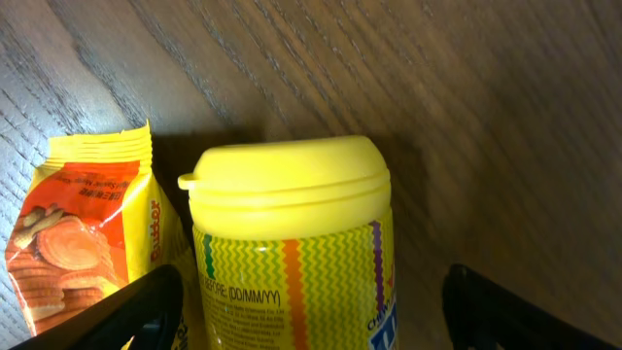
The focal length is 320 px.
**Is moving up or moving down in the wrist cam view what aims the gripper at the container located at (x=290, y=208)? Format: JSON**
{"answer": "up"}

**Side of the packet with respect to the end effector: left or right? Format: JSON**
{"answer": "left"}

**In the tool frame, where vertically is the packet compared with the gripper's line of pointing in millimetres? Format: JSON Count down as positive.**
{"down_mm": -24}

